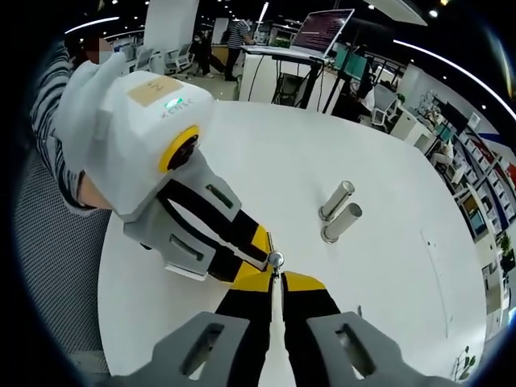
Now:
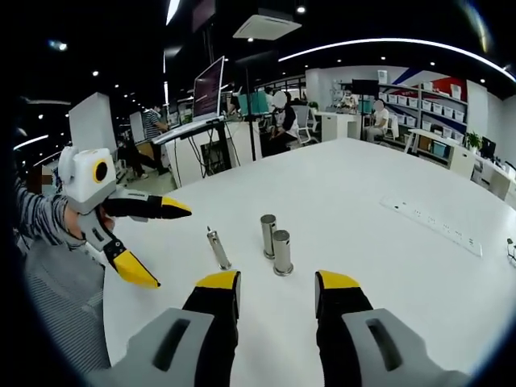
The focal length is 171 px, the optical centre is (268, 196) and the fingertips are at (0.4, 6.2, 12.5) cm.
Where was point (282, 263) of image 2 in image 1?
[334, 231]
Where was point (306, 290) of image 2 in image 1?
[337, 267]
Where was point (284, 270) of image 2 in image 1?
[329, 237]
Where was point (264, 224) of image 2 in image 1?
[341, 189]
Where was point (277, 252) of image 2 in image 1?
[337, 220]
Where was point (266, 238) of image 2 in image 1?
[332, 200]
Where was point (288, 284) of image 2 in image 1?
[327, 252]
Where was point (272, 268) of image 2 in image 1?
[320, 229]
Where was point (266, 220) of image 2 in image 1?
[347, 187]
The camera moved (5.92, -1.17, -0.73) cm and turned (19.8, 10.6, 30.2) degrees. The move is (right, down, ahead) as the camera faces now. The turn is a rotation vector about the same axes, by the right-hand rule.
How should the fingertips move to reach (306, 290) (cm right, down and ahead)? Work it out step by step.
Match in image 1: (337, 267)
Lens distortion: too large to triangulate
Depth: about 18.3 cm
Right of the camera: about 4.6 cm
Down from the camera: about 11.4 cm
Offset = (right, down, depth) - fingertips = (4.6, 11.4, 18.3) - (0.4, 6.2, 12.5) = (4.2, 5.2, 5.8) cm
Between the fingers? no
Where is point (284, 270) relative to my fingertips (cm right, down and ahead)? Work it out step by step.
Match in image 1: (329, 237)
Lens distortion: too large to triangulate
Depth: about 20.4 cm
Right of the camera: about 1.9 cm
Down from the camera: about 9.4 cm
Offset = (right, down, depth) - fingertips = (1.9, 9.4, 20.4) - (0.4, 6.2, 12.5) = (1.5, 3.2, 7.9) cm
Between the fingers? no
